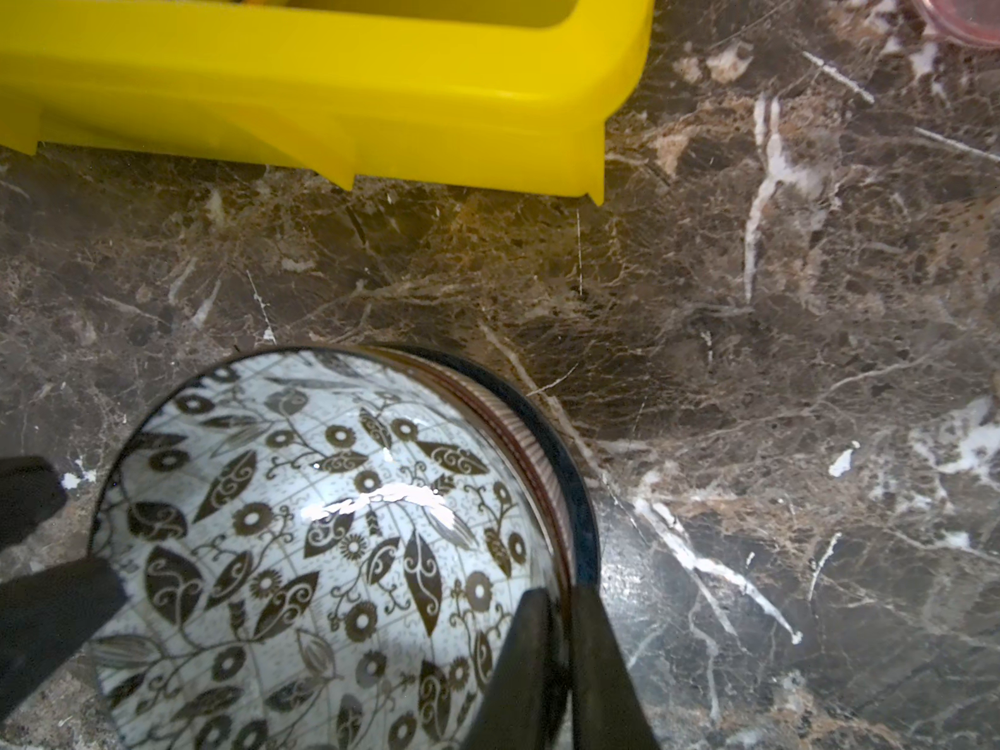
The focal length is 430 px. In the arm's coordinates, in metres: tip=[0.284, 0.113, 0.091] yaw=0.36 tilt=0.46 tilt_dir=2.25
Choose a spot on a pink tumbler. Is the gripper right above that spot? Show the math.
Pink tumbler: at (980, 19)
Spot straight below the gripper: (586, 490)
Offset right in the image ~ 0.135 m
Offset up in the image ~ 0.160 m
Image right, in the arm's axes = (cos(yaw), sin(yaw)) = (cos(0.36), sin(0.36)) = (0.936, 0.352)
Image up, in the arm's axes = (-sin(yaw), cos(yaw)) = (-0.352, 0.936)
Move = offset right * image right + offset up * image up = 0.135 * (0.936, 0.352) + 0.160 * (-0.352, 0.936) = (0.070, 0.197) m
Target = tip + move = (0.284, 0.113) + (0.070, 0.197) = (0.354, 0.310) m
Length of the move = sqrt(0.070**2 + 0.197**2) = 0.209 m
Lined up (within 0.02 m)? 0.209 >= 0.02, so no
